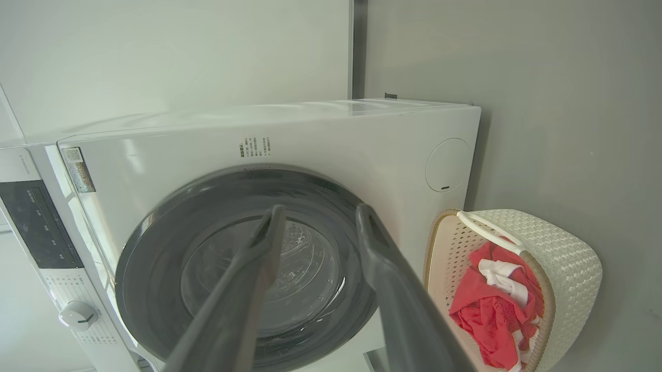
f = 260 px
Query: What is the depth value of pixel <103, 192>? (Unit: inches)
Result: 15.0 in.
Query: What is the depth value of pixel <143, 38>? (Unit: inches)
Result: 31.6 in.
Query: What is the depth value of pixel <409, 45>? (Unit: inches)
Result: 28.9 in.
